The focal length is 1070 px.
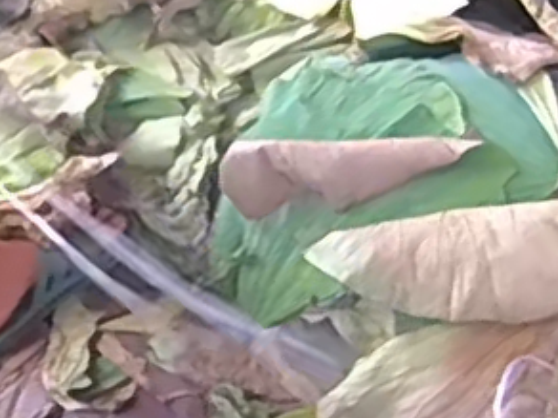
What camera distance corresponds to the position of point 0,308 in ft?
3.584

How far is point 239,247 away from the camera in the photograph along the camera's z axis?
1141 mm

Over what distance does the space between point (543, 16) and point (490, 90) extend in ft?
0.404

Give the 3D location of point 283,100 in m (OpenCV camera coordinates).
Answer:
(0.006, -0.124, 1.221)

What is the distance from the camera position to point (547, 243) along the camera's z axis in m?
1.011

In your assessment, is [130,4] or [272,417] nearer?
[272,417]

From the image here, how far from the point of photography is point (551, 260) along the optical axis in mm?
1000

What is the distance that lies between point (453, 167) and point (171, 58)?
1.444 ft

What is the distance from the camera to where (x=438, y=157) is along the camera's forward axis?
1.094 meters

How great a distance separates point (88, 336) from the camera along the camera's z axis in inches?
44.02

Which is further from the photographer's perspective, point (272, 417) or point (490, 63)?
point (490, 63)

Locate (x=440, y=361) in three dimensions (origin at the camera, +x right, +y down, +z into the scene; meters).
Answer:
(0.152, 0.144, 0.995)

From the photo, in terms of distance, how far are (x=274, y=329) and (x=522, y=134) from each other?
0.333m

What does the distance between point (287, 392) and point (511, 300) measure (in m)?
0.238

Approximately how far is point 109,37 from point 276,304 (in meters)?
0.520

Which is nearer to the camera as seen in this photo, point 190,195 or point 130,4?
point 190,195

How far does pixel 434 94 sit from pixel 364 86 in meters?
0.078

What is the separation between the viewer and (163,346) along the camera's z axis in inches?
43.01

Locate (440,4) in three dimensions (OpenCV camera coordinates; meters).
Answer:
(0.195, -0.246, 1.284)

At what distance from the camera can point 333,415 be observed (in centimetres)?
99.8

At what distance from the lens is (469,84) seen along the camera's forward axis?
1.163 meters

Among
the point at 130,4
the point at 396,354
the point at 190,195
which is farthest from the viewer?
the point at 130,4

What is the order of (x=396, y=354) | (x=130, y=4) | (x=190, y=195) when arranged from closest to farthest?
(x=396, y=354), (x=190, y=195), (x=130, y=4)
